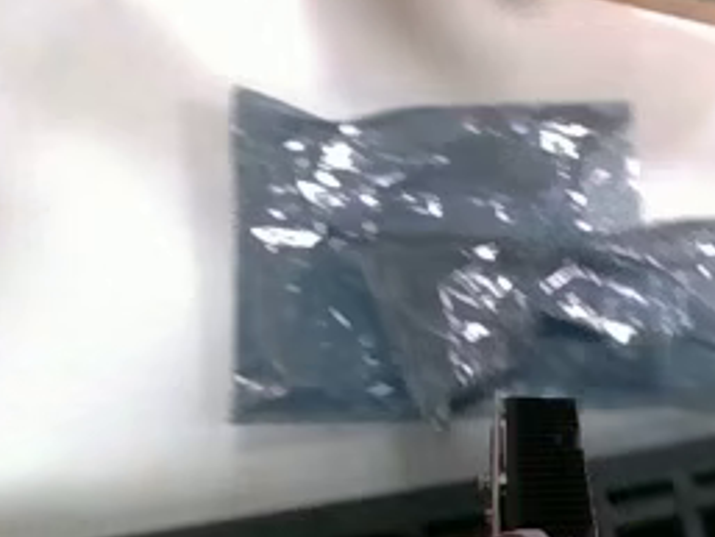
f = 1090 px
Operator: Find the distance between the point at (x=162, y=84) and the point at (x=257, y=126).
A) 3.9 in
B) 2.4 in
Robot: B)
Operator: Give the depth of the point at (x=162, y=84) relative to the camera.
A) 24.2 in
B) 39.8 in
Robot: A)
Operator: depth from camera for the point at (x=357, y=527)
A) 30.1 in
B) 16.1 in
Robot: B)
